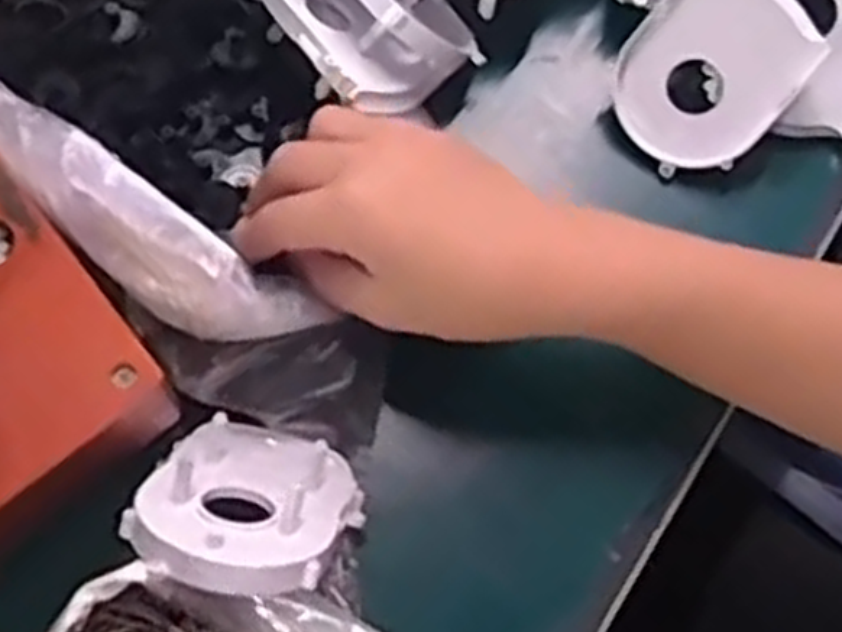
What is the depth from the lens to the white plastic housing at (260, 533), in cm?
37.5
